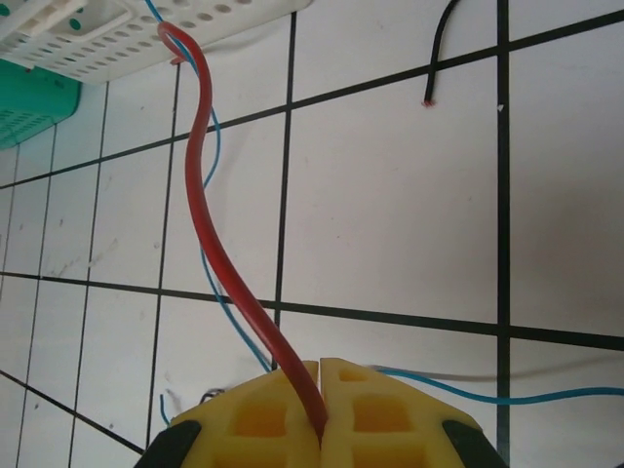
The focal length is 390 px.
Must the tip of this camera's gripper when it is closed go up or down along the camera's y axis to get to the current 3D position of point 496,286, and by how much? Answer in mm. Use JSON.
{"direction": "up", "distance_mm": 18}

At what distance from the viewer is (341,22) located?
18.2 cm

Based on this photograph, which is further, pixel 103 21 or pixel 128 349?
pixel 128 349

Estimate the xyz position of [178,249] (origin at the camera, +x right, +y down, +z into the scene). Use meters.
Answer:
(-0.082, 0.007, 0.238)

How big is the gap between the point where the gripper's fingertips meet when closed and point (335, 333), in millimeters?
74

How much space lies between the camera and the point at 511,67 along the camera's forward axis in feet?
0.444

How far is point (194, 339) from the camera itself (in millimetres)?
220

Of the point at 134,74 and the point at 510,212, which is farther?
the point at 134,74

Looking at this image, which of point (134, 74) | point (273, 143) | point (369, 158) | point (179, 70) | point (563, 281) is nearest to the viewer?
point (563, 281)

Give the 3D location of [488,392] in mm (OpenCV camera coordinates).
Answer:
(60, 52, 129)

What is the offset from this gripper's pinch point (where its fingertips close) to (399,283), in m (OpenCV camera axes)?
(0.032, -0.017, 0.059)

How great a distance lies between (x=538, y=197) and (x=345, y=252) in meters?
0.076

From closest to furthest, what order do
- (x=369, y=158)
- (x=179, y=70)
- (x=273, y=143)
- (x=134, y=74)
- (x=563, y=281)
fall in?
1. (x=563, y=281)
2. (x=369, y=158)
3. (x=273, y=143)
4. (x=179, y=70)
5. (x=134, y=74)

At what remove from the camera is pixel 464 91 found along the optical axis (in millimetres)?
144

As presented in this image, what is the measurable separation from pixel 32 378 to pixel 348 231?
34.9cm

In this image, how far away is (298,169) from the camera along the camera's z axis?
18.8cm

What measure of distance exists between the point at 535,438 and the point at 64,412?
334mm

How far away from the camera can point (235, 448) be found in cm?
5.8

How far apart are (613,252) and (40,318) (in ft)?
1.377

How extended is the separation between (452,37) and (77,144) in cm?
32.6

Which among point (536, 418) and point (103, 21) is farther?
point (103, 21)

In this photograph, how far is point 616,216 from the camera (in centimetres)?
11.4

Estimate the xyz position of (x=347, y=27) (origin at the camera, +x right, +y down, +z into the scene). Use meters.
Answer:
(0.017, -0.098, 0.179)

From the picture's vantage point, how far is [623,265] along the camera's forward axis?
0.112 m

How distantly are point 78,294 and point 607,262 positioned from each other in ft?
1.124

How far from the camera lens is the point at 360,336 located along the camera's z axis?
6.27 inches

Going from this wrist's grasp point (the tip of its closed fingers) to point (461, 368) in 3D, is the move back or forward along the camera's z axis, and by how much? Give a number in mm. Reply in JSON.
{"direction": "forward", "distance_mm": 42}
